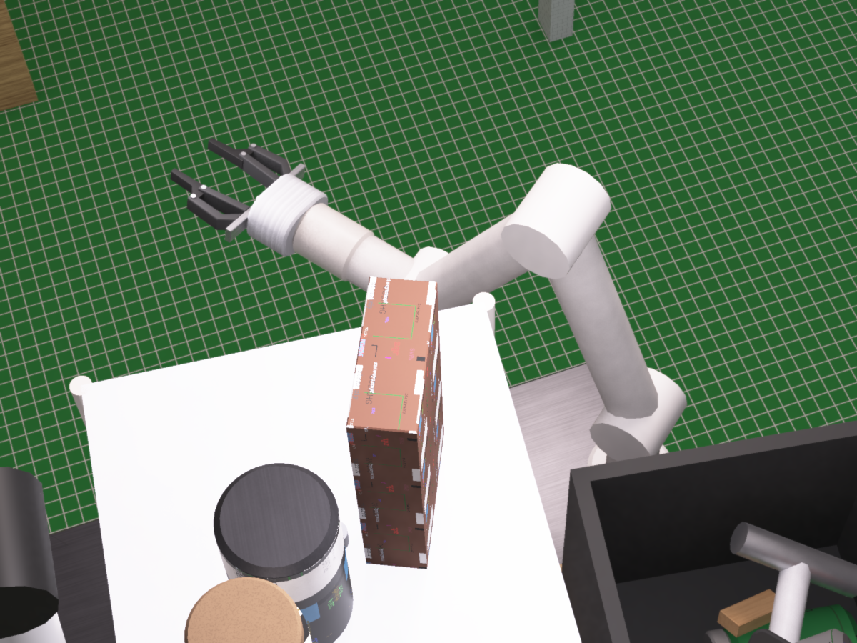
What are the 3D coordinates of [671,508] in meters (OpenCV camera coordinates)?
(0.198, 0.152, 1.433)

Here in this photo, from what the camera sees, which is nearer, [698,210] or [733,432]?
[733,432]

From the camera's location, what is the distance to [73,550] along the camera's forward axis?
1.586m

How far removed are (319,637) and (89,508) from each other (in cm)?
172.4

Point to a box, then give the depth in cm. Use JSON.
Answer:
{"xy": [397, 421], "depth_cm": 88.8}

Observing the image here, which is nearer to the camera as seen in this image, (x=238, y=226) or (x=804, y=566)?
(x=804, y=566)

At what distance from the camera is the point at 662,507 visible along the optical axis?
1429 mm

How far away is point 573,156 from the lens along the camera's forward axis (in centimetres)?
296.3

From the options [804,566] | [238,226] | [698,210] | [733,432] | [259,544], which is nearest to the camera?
[259,544]

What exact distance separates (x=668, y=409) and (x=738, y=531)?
123 millimetres

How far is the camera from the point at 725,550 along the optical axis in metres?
1.529

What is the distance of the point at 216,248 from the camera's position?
113.66 inches

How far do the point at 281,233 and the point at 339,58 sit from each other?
1.610 m

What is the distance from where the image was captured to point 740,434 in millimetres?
2680

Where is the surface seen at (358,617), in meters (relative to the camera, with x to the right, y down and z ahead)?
(-0.040, 0.171, 1.017)

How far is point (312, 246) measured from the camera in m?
1.525

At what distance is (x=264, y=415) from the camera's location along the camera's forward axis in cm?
108.8

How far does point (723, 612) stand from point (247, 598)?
0.674m
